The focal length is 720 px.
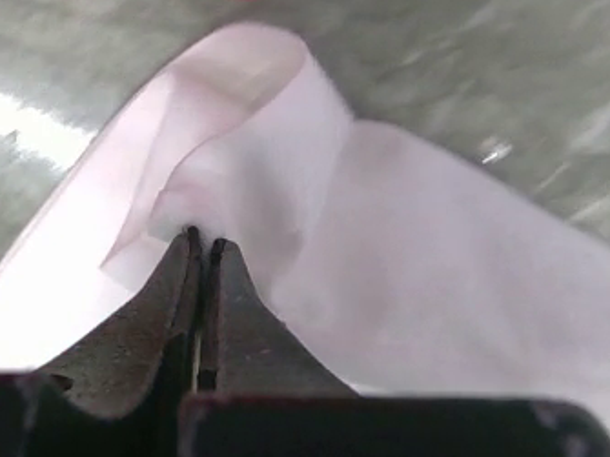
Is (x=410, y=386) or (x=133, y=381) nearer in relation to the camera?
(x=133, y=381)

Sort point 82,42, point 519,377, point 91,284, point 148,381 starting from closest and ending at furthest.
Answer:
point 148,381 < point 82,42 < point 91,284 < point 519,377

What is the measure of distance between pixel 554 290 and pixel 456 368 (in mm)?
36

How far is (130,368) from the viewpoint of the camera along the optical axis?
81mm

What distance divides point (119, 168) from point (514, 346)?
12.6 centimetres

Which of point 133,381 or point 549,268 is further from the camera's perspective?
point 549,268

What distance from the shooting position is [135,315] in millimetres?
100

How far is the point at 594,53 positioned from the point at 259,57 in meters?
0.089

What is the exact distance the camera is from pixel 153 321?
0.321ft

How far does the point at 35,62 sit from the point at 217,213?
0.062 m

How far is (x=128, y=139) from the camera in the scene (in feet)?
0.592

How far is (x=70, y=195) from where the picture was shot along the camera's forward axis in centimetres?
18.8

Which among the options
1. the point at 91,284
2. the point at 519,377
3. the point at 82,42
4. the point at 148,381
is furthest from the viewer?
the point at 519,377

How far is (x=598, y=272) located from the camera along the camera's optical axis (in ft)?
0.708

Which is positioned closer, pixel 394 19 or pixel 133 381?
pixel 133 381

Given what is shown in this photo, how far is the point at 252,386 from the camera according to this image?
0.078m

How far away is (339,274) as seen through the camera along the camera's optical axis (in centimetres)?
20.0

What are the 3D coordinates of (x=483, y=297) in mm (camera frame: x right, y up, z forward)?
(51, -20, 213)

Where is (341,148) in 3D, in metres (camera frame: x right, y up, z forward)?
(0.009, 0.021, 0.190)

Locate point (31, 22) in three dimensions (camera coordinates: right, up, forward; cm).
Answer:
(-6.8, 5.1, 17.0)

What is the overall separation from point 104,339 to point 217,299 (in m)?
0.021

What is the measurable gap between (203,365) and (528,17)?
138 mm

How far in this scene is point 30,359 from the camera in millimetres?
206
